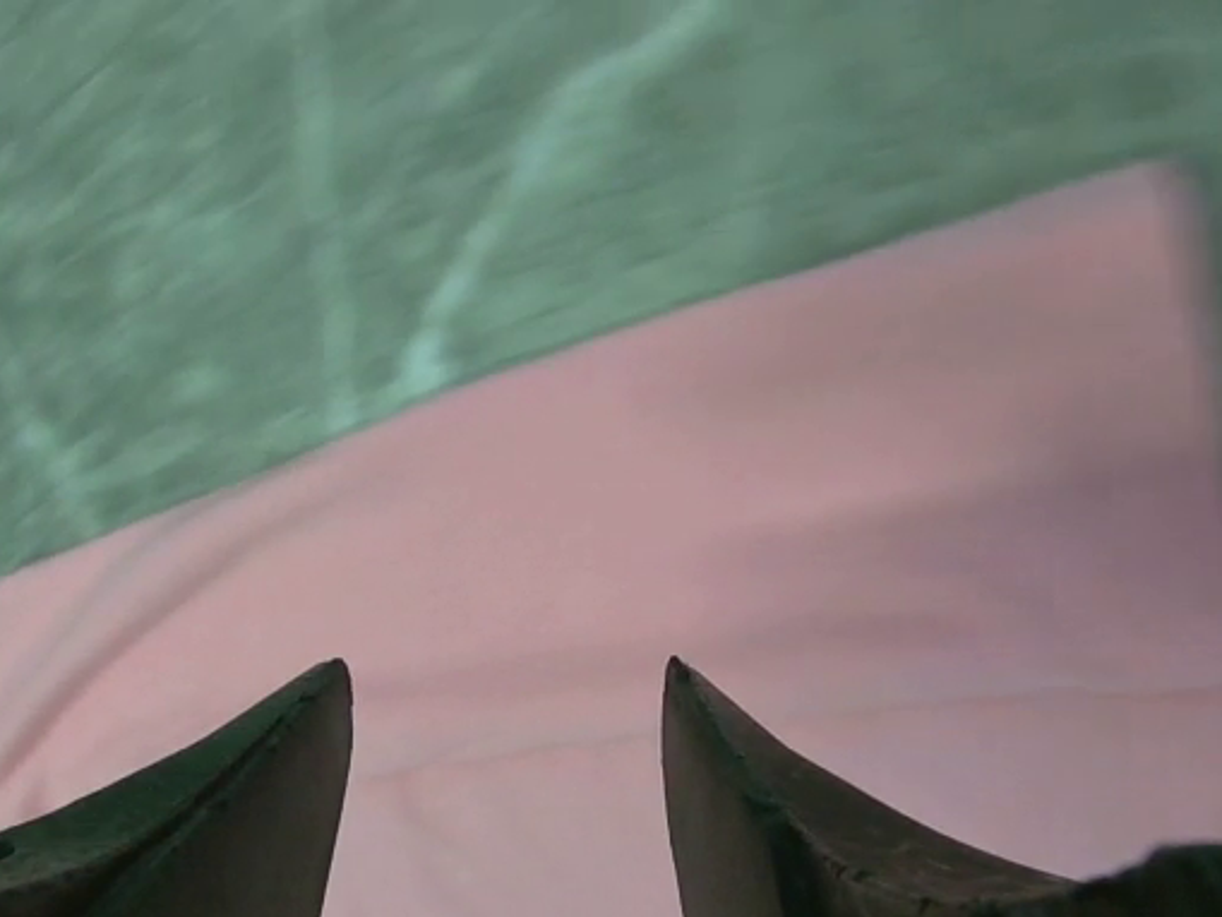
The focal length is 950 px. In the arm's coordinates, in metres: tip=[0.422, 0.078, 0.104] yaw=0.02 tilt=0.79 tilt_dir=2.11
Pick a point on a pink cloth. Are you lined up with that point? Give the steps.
Pink cloth: at (908, 486)
Spot straight below the gripper: (683, 579)
Gap right in the image ≈ 0.050 m
Gap up in the image ≈ 0.025 m
Image right, in the arm's axes = (cos(yaw), sin(yaw)) = (cos(0.02), sin(0.02)) = (1.000, 0.020)
Image up, in the arm's axes = (-sin(yaw), cos(yaw)) = (-0.020, 1.000)
Move = gap right × image right + gap up × image up = 0.050 × (1.000, 0.020) + 0.025 × (-0.020, 1.000) = (0.050, 0.026) m
Goal = tip + move = (0.422, 0.078) + (0.050, 0.026) = (0.472, 0.104) m
Distance to move = √(0.050² + 0.026²) = 0.056 m
Lined up (within 0.02 m)? 0.056 ≥ 0.02, so no
